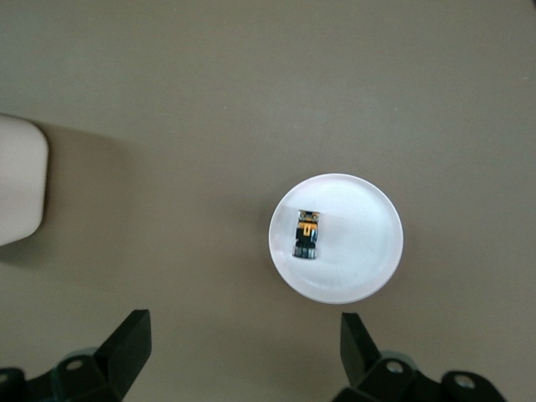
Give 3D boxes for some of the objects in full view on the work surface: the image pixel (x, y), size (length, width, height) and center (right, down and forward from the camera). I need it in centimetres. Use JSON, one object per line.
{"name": "white round plate", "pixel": [360, 240], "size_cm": [18.2, 18.0, 1.5], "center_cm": [9.3, 5.5, 46.2]}

